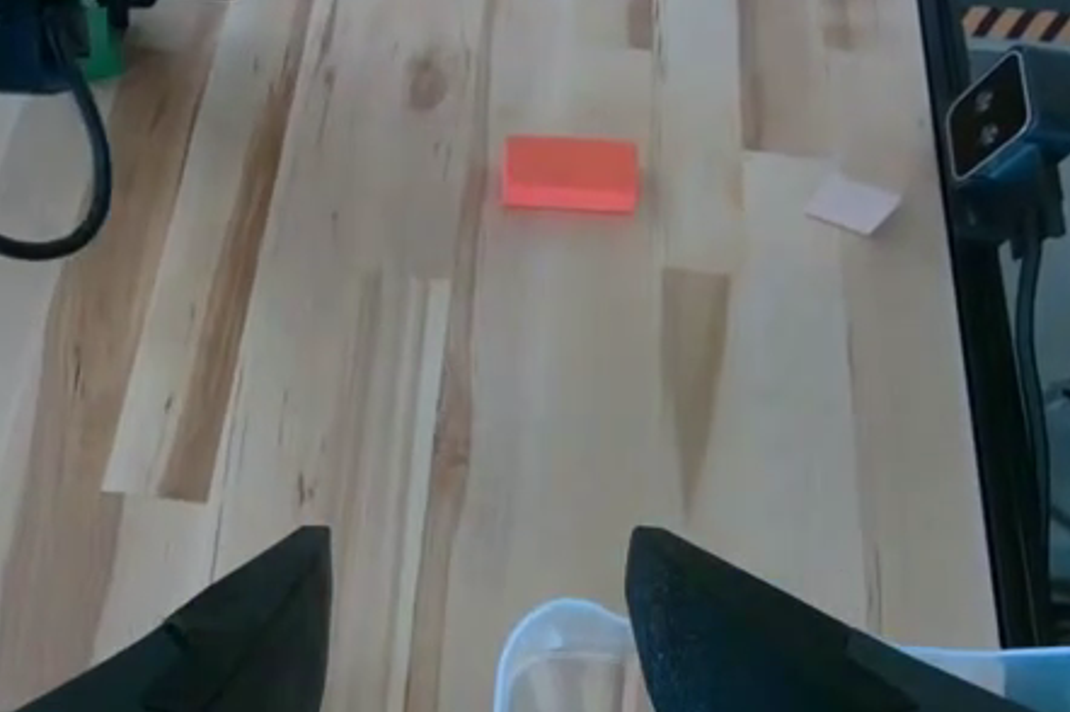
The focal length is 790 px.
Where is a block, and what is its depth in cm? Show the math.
Position in the image: (565, 173)
Endpoints: (505, 171), (638, 177)
Span in the image = √((638 - 505)² + (177 - 171)²) = 133 px
Actual span ≈ 6.1 cm
Depth = focal length × actual span / span in the image = 790 × 6.1 / 133 = 36.2 cm
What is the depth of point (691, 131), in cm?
38.2
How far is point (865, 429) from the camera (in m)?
0.332
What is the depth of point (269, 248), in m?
0.358
